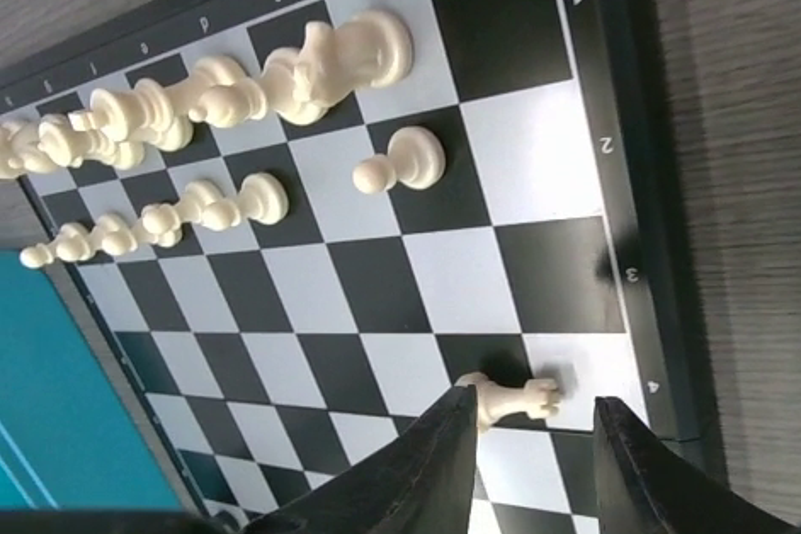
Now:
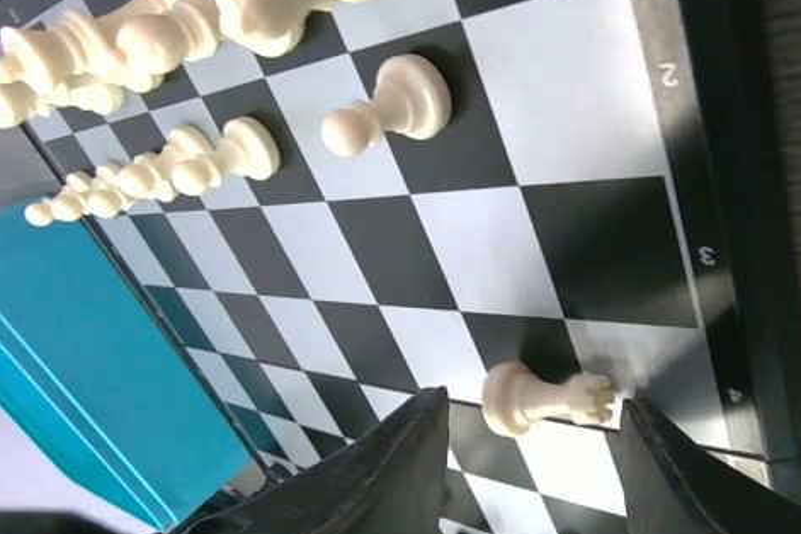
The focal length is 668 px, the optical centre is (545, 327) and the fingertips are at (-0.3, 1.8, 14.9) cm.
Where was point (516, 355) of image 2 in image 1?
[477, 367]
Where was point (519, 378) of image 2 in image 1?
[483, 384]
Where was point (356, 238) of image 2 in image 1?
[347, 274]
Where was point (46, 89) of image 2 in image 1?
[116, 137]
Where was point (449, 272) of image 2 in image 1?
[428, 300]
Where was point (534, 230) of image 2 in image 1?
[502, 261]
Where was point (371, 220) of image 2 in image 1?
[364, 258]
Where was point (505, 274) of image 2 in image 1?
[475, 299]
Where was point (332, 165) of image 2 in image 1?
[334, 213]
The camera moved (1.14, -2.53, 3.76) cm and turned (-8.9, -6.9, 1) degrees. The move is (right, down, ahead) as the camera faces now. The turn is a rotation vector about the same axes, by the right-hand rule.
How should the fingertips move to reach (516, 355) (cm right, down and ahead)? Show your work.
Same point in image 1: (477, 367)
Lens distortion: small
Without the rotation = (477, 367) rotated by (8.9, 6.9, -1) degrees = (558, 263)
Disparity in y = 263 - 355 = -92 px
Pixels from centre = 263 - 327 = -64 px
Depth = (focal length · move down - pixels from centre · move ahead) / disparity = (668 · (-2.53) - (-64) · 3.76) / (-92) = (-1690.04 - (-240.64)) / (-92) = -1449.4 / (-92) = 15.8 cm
Right of the camera = (x - centre x) · depth / focal length = (516 - 545) · 15.8 / 668 = -0.7 cm
Down from the camera = (y - centre y) · depth / focal length = (355 - 327) · 15.8 / 668 = 0.7 cm
Offset = (right, down, depth) - fingertips = (-0.7, 0.7, 15.8) - (-0.3, 1.8, 14.9) = (-0.4, -1.1, 0.9) cm
Would closing now pinch that exact spot? maybe
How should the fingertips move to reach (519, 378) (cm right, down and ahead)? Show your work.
Same point in image 1: (483, 384)
Lens distortion: small
Without the rotation = (483, 384) rotated by (8.9, 6.9, -1) degrees = (564, 280)
Disparity in y = 280 - 378 = -98 px
Pixels from centre = 280 - 327 = -47 px
Depth = (focal length · move down - pixels from centre · move ahead) / disparity = (668 · (-2.53) - (-47) · 3.76) / (-98) = (-1690.04 - (-176.72)) / (-98) = -1513.32 / (-98) = 15.4 cm
Right of the camera = (x - centre x) · depth / focal length = (519 - 545) · 15.4 / 668 = -0.6 cm
Down from the camera = (y - centre y) · depth / focal length = (378 - 327) · 15.4 / 668 = 1.2 cm
Offset = (right, down, depth) - fingertips = (-0.6, 1.2, 15.4) - (-0.3, 1.8, 14.9) = (-0.3, -0.6, 0.5) cm
Would closing now pinch that exact spot? maybe
